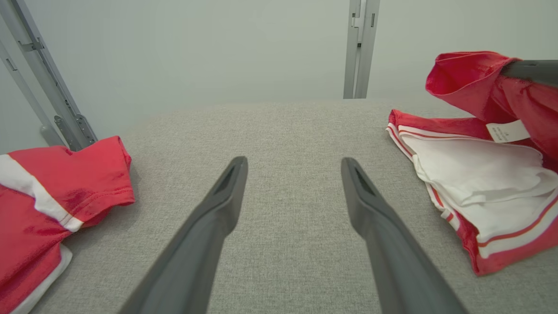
- 120 cm — is the spot at (128, 57) closer than that to the camera?
- Yep
- What's the camera depth reading for the spot at (381, 81) in centimetres?
- Roughly 74.4 cm.
- Based on this photo, what's the distance between the spot at (128, 57) and the spot at (89, 1) in centimetres?
- It comes to 17.7 cm.
- How far is the spot at (219, 227) to the spot at (381, 81) in centimetres?
- Close to 80.4 cm.
- From the camera, how far is the spot at (219, 227) in centimetres?
- 7.6 cm, roughly.
